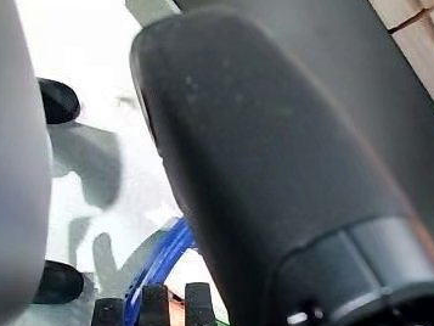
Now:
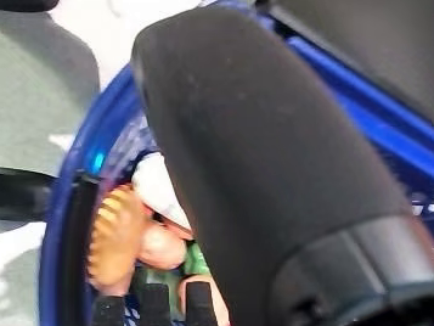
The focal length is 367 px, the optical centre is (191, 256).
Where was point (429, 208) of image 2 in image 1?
hidden
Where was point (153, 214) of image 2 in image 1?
hidden
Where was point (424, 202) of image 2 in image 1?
hidden
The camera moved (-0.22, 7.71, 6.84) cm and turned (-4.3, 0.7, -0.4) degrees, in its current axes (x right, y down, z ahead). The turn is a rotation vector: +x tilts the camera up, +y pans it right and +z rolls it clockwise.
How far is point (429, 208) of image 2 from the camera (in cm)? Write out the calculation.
Match in image 1: hidden, so can't triangulate
Depth: about 39.7 cm
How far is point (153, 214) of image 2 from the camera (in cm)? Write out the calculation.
Match in image 1: hidden, so can't triangulate
Depth: about 46.2 cm
